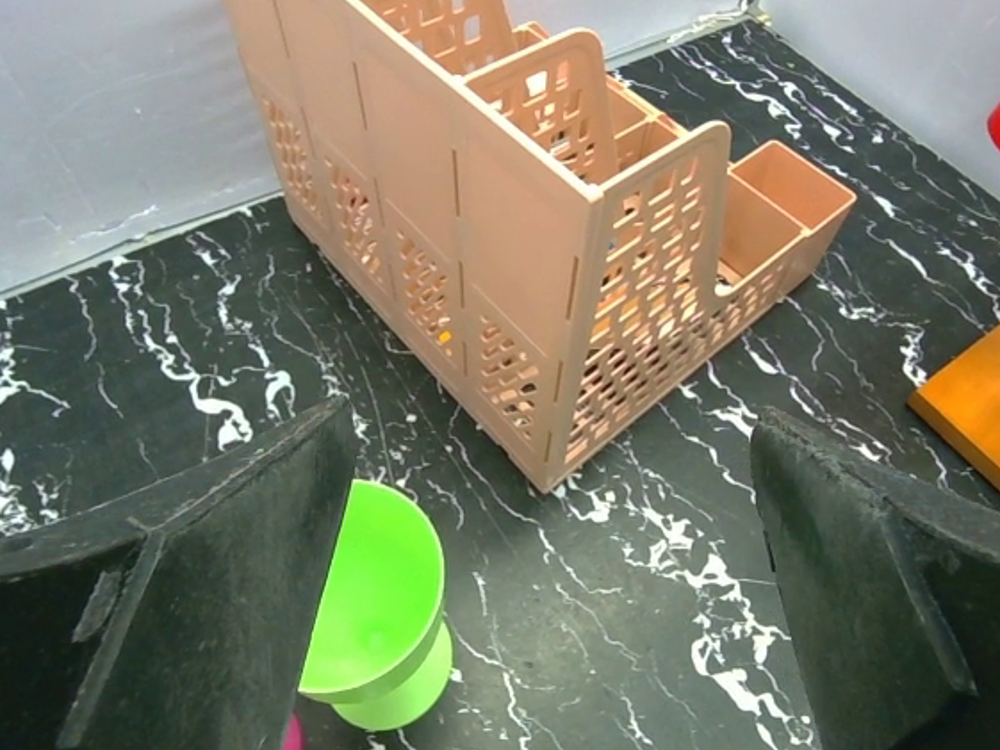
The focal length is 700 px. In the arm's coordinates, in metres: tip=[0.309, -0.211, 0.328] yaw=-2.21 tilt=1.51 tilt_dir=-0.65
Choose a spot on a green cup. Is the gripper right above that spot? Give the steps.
Green cup: at (378, 661)
Spot straight below the gripper: (498, 690)
Gap right in the image ≈ -0.049 m
Gap up in the image ≈ -0.018 m (measured parallel to the ground, though from here the point appears above the landing spot)
Image right, in the arm's axes = (cos(yaw), sin(yaw)) = (cos(-2.21), sin(-2.21)) = (-0.597, -0.803)
Image up, in the arm's axes = (-sin(yaw), cos(yaw)) = (0.803, -0.597)
Move = gap right × image right + gap up × image up = -0.049 × (-0.597, -0.803) + (-0.018) × (0.803, -0.597) = (0.015, 0.050) m
Goal = tip + move = (0.309, -0.211) + (0.015, 0.050) = (0.324, -0.161) m
Length of the move = √(0.015² + 0.050²) = 0.052 m
Lined up (within 0.02 m)? 0.052 ≥ 0.02, so no
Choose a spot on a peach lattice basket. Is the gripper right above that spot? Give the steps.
Peach lattice basket: at (560, 246)
Spot straight below the gripper: (498, 690)
Gap right in the image ≈ 0.010 m
Gap up in the image ≈ 0.121 m
Image right, in the arm's axes = (cos(yaw), sin(yaw)) = (cos(-2.21), sin(-2.21)) = (-0.597, -0.803)
Image up, in the arm's axes = (-sin(yaw), cos(yaw)) = (0.803, -0.597)
Move = gap right × image right + gap up × image up = 0.010 × (-0.597, -0.803) + 0.121 × (0.803, -0.597) = (0.091, -0.080) m
Goal = tip + move = (0.309, -0.211) + (0.091, -0.080) = (0.400, -0.291) m
Length of the move = √(0.091² + (-0.080)²) = 0.121 m
Lined up (within 0.02 m)? 0.121 ≥ 0.02, so no
